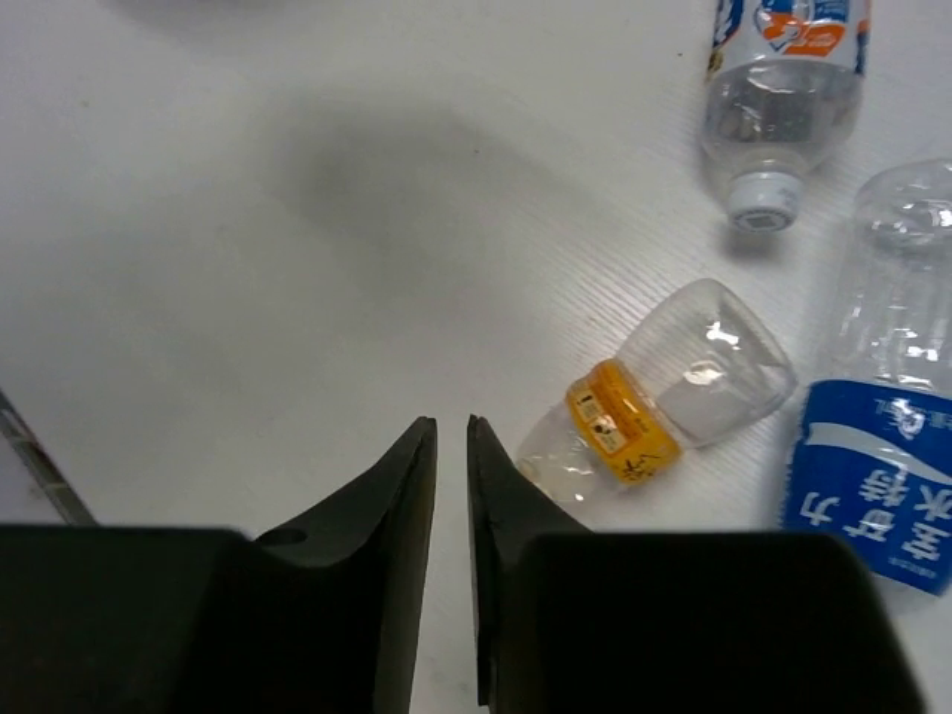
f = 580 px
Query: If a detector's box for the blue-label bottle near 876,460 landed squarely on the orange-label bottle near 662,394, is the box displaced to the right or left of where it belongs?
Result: left
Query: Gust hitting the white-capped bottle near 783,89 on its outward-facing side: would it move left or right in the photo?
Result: left
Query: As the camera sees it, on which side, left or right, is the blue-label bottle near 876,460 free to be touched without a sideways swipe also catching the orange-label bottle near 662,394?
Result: right
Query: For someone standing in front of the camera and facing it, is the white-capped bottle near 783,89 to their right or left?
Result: left
